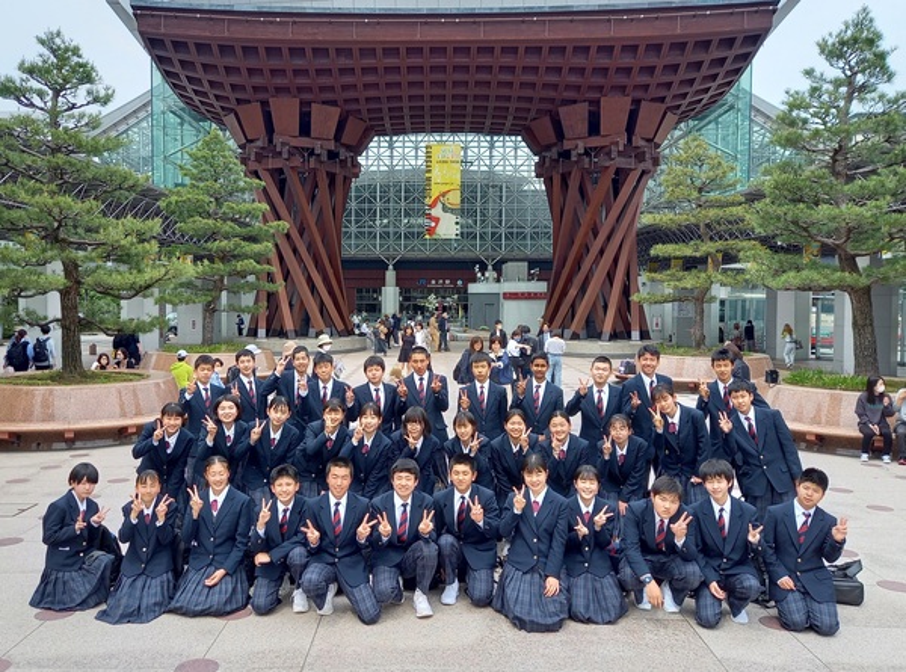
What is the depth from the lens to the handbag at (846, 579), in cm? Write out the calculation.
Edges: (854, 559), (854, 606)
Real size across the view ≈ 34.5 cm
Size in pixels = 606 - 559 = 47 px
Focal length ≈ 680 px
Depth = focal length * real size / size in pixels = 680 * 34.5 / 47 = 499.1 cm
